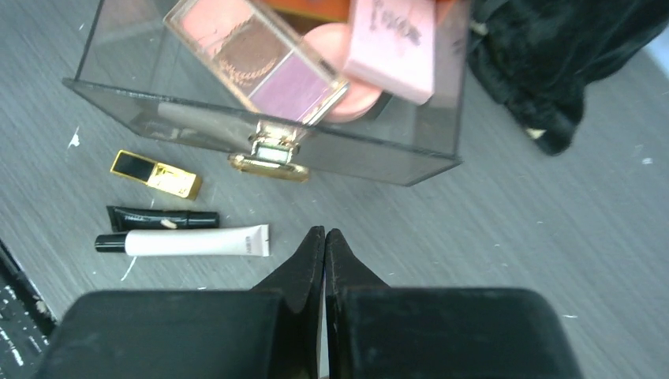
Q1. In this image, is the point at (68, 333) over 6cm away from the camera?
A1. no

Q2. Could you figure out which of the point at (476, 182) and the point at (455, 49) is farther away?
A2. the point at (476, 182)

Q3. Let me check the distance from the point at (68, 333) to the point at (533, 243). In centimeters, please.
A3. approx. 41.6cm

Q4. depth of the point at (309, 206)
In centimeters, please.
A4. approx. 34.5cm

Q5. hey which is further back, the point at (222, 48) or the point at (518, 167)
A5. the point at (518, 167)

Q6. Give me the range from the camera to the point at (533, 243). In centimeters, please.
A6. approx. 36.6cm

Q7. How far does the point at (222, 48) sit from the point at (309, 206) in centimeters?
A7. approx. 19.0cm

